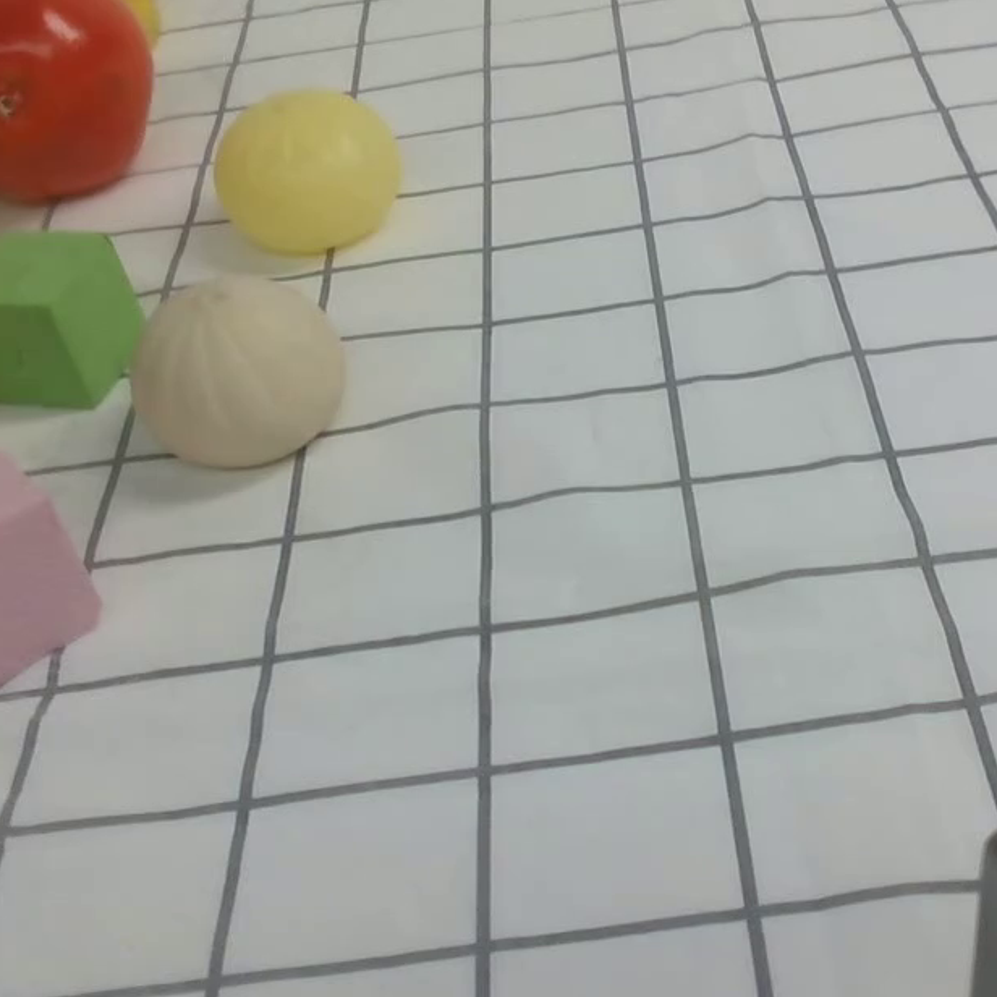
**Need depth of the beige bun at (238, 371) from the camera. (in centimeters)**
35.1 cm

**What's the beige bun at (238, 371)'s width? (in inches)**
2.0 in

